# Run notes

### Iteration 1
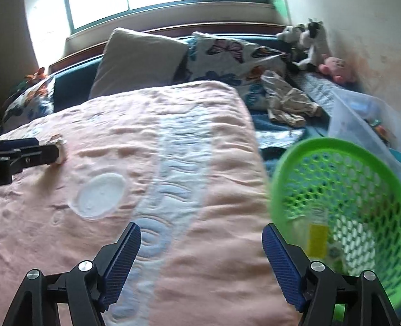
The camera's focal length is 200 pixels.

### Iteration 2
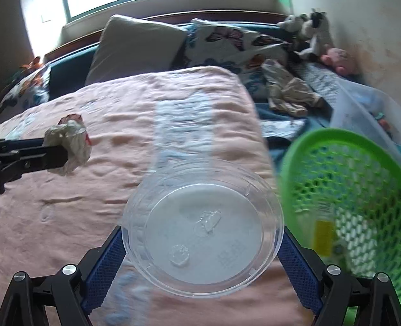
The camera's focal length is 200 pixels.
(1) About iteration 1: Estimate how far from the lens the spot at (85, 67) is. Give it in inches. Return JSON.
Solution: {"value_in": 41.8}
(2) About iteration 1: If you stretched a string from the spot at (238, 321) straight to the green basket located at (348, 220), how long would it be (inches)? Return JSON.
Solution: {"value_in": 12.7}
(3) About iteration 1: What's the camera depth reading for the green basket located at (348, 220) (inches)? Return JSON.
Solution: {"value_in": 12.0}
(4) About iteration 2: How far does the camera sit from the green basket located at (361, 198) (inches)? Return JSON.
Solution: {"value_in": 10.6}
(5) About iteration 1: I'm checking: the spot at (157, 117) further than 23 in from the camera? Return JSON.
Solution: {"value": false}
